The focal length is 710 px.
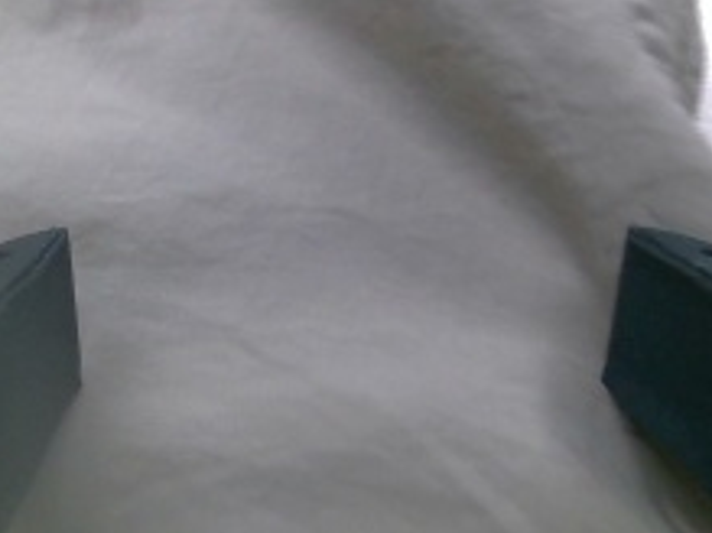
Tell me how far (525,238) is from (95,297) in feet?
0.20

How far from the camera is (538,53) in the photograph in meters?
0.11

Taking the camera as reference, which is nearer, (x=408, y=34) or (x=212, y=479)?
(x=212, y=479)

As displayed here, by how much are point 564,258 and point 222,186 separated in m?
0.05

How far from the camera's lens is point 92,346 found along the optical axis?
0.09 m

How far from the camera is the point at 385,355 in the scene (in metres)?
0.09

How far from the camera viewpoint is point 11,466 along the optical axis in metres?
0.07

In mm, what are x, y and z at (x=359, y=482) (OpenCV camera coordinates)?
(0, 26, 87)

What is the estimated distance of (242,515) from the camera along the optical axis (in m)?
0.09

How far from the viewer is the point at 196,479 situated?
0.09 m

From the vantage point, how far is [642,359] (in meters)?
0.09

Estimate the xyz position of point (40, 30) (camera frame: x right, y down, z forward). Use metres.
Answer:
(-0.056, -0.042, 0.118)

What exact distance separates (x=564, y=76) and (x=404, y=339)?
0.04m

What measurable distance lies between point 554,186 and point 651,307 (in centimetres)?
2.2

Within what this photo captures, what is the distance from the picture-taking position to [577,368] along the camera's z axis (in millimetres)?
95

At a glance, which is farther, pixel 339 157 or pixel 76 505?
pixel 339 157

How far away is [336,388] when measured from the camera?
0.09m

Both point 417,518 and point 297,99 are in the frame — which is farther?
point 297,99

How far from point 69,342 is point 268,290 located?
0.087 ft

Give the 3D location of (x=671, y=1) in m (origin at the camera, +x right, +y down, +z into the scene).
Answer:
(0.050, -0.043, 0.116)
